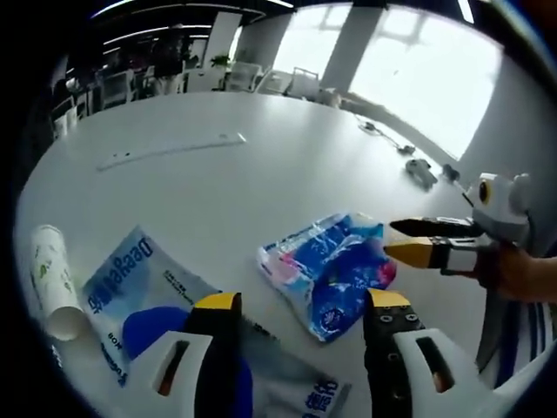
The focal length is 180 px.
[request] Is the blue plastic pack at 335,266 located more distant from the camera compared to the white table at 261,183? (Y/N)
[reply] N
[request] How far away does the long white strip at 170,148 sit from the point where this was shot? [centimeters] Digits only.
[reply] 25.4
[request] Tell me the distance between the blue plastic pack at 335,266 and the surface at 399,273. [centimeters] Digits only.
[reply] 11.5
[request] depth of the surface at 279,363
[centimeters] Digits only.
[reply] 10.0
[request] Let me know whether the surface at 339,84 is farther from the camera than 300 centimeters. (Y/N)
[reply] N
